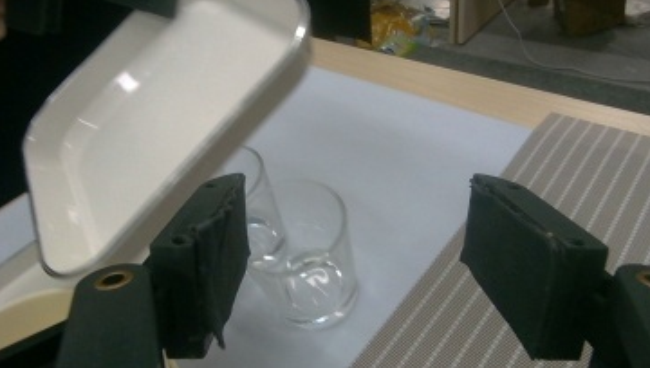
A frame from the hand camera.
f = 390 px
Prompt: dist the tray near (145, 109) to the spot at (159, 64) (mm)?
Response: 33 millimeters.

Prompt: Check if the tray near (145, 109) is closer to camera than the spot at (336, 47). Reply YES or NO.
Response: YES.

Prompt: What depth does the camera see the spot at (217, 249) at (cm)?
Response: 7.6 centimeters.

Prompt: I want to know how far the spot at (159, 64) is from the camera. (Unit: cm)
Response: 25.3 centimeters.

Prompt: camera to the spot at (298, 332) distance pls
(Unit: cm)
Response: 27.9 centimeters.

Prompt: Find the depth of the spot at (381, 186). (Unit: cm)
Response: 36.1 centimeters.

